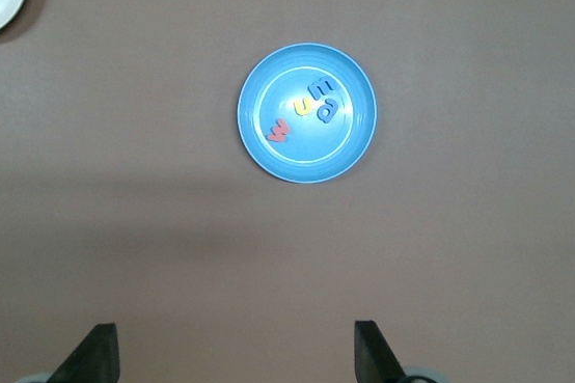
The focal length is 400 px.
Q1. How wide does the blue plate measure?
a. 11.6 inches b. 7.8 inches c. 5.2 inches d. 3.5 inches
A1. b. 7.8 inches

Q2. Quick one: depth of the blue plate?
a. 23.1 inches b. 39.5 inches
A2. a. 23.1 inches

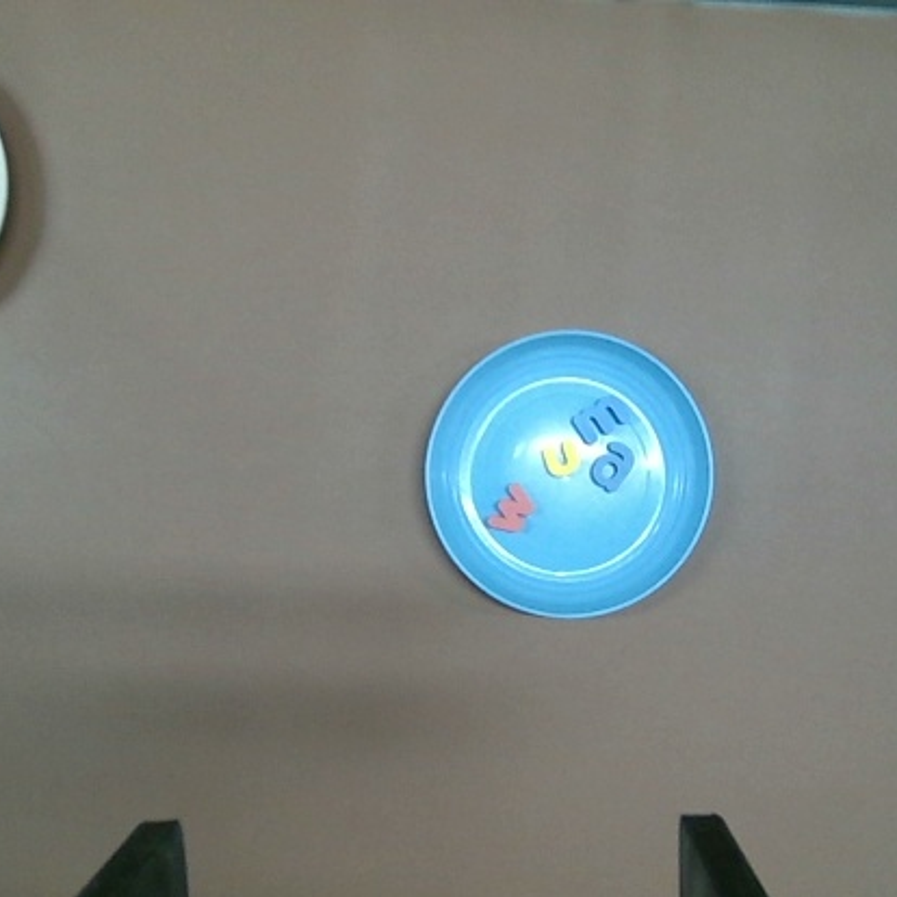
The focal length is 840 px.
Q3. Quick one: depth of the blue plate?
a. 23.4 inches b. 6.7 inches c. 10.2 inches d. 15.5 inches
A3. a. 23.4 inches

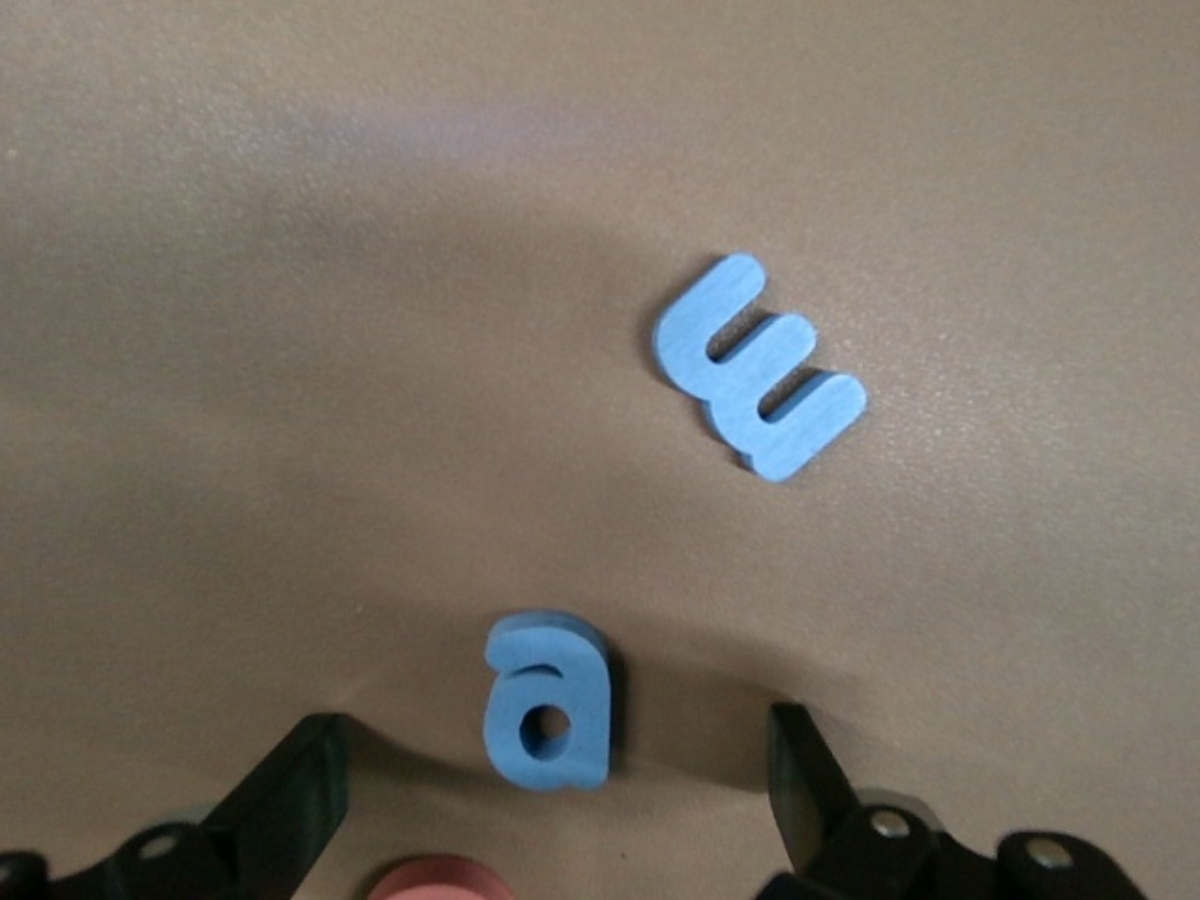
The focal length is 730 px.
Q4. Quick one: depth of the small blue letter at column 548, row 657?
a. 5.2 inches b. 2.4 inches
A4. a. 5.2 inches

